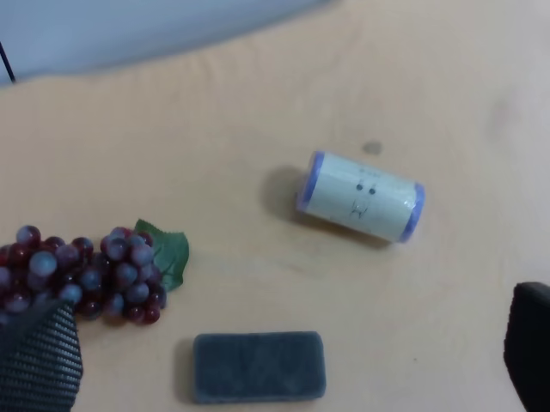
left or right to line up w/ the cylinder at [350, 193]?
That's right.

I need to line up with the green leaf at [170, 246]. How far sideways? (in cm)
That's 9.7cm left.

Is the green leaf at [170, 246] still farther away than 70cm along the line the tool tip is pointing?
No

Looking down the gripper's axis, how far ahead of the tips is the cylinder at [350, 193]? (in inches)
It's 14.1in.

